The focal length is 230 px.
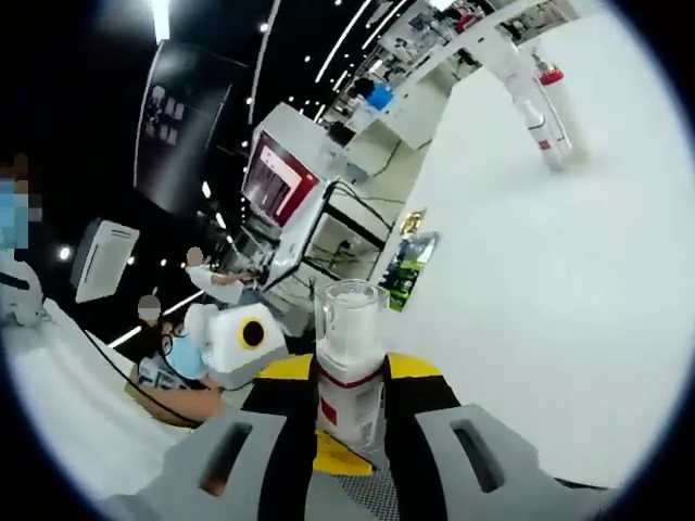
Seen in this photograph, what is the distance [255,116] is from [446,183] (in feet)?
16.016

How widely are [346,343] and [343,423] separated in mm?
56

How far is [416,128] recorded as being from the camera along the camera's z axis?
2.501 metres

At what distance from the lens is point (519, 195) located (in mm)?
264

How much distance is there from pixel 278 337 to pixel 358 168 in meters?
4.252

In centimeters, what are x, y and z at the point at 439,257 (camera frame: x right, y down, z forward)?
(15.0, 0.2, 36.3)

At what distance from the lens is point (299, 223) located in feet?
2.050

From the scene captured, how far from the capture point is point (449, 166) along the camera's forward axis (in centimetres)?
48.5

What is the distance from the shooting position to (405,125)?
8.299ft

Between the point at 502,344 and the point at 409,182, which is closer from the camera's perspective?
the point at 502,344

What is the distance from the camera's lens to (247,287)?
7.090 ft

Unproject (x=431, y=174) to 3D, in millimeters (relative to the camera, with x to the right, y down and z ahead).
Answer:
(212, -212, 540)

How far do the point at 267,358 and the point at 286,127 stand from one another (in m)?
4.957

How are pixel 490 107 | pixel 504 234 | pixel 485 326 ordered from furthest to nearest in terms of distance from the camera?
pixel 490 107 → pixel 504 234 → pixel 485 326

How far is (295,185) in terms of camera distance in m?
0.622

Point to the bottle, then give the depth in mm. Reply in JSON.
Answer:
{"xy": [350, 369], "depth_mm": 89}

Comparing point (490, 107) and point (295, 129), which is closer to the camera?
point (490, 107)

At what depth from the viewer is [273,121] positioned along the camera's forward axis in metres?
4.023
